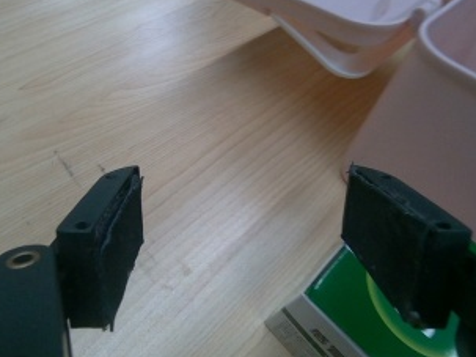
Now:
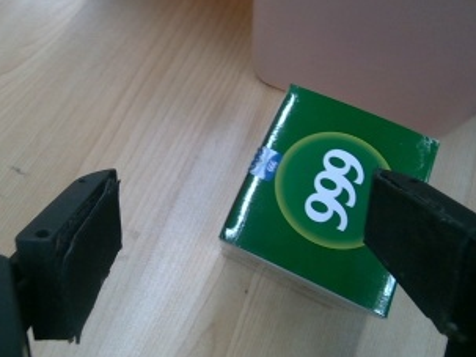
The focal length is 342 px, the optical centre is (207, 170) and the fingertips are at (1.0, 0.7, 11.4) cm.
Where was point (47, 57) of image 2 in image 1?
[165, 90]
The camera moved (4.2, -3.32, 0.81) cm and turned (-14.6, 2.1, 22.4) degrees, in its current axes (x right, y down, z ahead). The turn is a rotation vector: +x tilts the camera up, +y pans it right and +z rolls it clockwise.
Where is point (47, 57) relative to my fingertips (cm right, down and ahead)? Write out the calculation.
Same point in image 1: (165, 90)
Lens distortion: small
Without the rotation = (165, 90) rotated by (14.6, -2.1, -22.4) degrees = (100, 19)
Parallax in x = 100 - 47 = 53 px
Pixels from centre = 100 - 207 = -107 px
Depth = (focal length * move right - pixels from centre * move ahead) / parallax = (342 * 4.2 - (-107) * 0.81) / 53 = (1436.4 - (-86.67)) / 53 = 1523.07 / 53 = 28.7 cm
Right of the camera = (x - centre x) * depth / focal length = (47 - 207) * 28.7 / 342 = -13.4 cm
Down from the camera = (y - centre y) * depth / focal length = (57 - 170) * 28.7 / 342 = -9.5 cm
Offset = (right, down, depth) - fingertips = (-13.4, -9.5, 28.7) - (1.0, 0.7, 11.4) = (-14.4, -10.2, 17.3) cm
Would closing now pinch that exact spot? no
